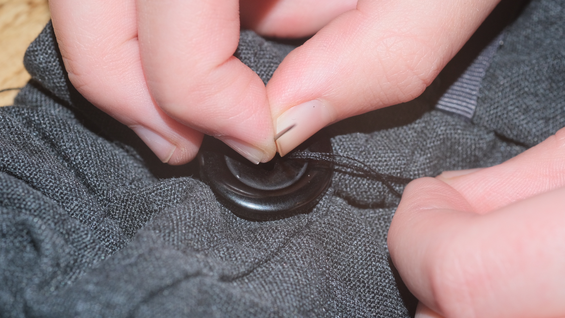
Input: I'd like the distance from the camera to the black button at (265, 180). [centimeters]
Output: 10.3 centimetres
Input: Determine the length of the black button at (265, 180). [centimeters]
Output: 2.5 centimetres
